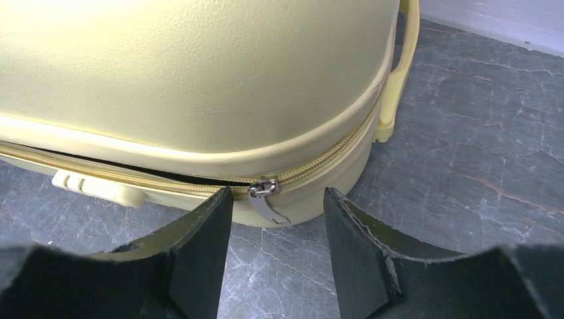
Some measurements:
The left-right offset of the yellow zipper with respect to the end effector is 11 centimeters left.
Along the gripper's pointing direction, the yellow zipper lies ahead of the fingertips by 2 centimeters.
